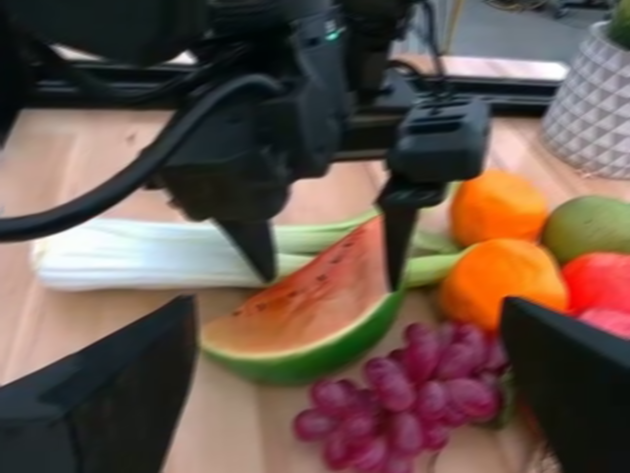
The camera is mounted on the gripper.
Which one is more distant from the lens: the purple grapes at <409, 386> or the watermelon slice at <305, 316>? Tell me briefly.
The more distant is the watermelon slice.
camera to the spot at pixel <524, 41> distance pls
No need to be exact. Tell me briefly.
Roughly 331 centimetres.
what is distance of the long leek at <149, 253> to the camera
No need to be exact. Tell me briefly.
29 centimetres or so.
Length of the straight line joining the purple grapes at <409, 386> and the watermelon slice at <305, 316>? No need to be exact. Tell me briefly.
7 centimetres or so.
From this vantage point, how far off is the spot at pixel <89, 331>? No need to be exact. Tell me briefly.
The camera is 28 centimetres from the spot at pixel <89, 331>.
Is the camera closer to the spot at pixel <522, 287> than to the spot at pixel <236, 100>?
no
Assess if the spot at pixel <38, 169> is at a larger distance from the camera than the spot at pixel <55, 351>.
yes
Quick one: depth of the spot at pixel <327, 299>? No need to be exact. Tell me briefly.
Roughly 27 centimetres.
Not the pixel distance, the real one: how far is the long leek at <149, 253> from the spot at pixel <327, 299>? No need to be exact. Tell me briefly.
It's about 12 centimetres.
